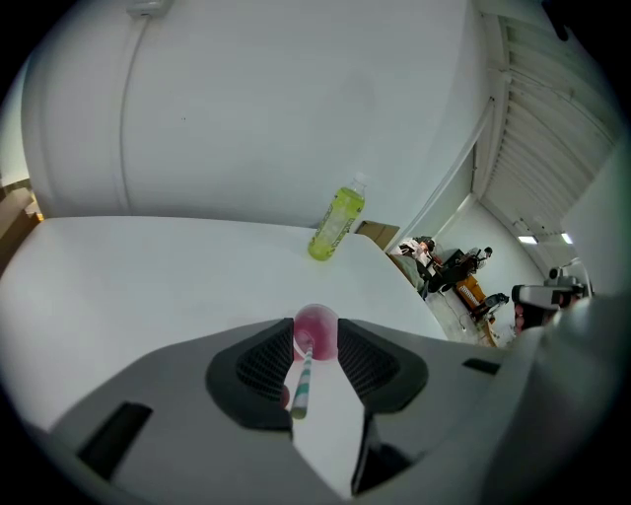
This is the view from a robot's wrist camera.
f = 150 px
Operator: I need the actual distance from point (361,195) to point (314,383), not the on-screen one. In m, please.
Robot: It comes to 0.326 m.
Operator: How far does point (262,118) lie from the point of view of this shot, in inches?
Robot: It's 11.2 in away.
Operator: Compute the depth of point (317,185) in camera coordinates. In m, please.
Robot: The camera is 0.525 m from point (317,185).
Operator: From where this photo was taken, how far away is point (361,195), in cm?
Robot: Roughly 27.3 cm.
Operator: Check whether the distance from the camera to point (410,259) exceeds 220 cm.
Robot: No
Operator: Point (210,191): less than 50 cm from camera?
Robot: Yes
